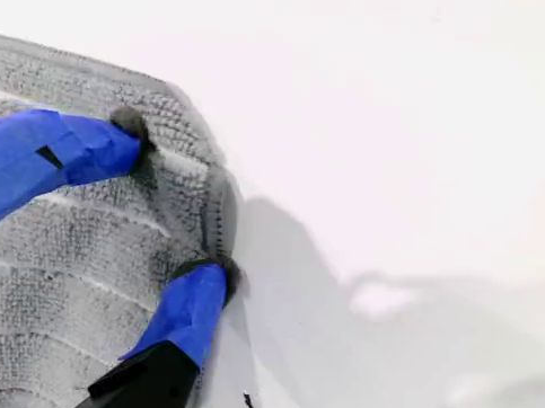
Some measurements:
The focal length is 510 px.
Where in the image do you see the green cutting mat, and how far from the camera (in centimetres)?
I can't find the green cutting mat in this picture.
